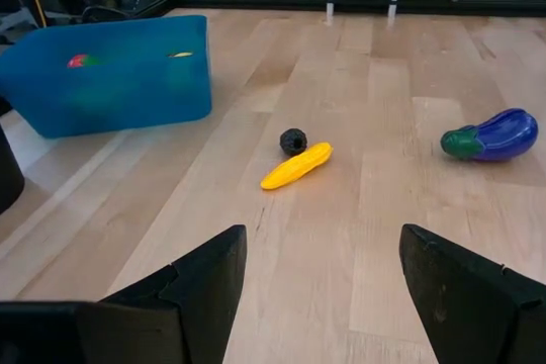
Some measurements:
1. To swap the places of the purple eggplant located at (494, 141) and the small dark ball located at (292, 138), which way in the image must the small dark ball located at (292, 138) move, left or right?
right
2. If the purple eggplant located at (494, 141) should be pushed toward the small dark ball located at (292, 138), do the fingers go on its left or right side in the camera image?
right
